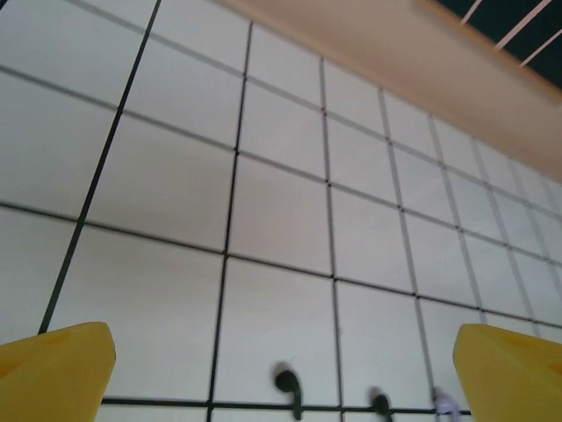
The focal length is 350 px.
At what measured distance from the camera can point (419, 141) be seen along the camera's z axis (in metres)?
0.48

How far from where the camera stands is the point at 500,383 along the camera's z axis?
0.247 ft

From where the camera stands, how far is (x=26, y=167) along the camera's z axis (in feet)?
0.73

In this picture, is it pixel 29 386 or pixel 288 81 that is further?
pixel 288 81

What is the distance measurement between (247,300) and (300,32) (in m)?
0.36

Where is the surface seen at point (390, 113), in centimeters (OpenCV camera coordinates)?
(15.2, -13.5, 47.4)

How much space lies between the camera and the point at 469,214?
0.46m

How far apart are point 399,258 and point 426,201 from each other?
108mm

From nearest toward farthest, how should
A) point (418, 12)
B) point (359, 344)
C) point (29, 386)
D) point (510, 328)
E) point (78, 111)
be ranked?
point (29, 386) → point (78, 111) → point (359, 344) → point (510, 328) → point (418, 12)

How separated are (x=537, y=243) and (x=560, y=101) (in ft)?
0.75

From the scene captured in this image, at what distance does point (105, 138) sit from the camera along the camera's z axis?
0.26 m

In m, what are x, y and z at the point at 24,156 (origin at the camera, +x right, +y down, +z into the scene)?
(-0.166, -0.036, 0.223)

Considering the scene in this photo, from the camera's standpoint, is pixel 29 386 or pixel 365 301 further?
pixel 365 301

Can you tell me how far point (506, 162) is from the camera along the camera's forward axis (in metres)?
0.59

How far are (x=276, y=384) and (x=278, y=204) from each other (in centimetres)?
14.4

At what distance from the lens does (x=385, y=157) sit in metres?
0.42

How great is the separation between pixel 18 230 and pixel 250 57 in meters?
0.28

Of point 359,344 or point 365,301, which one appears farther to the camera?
point 365,301

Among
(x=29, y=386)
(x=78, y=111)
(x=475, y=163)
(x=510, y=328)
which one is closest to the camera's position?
(x=29, y=386)

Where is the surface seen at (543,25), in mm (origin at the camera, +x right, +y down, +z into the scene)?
(342, -241, 445)

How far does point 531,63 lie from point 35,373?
637mm

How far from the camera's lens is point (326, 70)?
1.453 ft

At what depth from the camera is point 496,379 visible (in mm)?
77
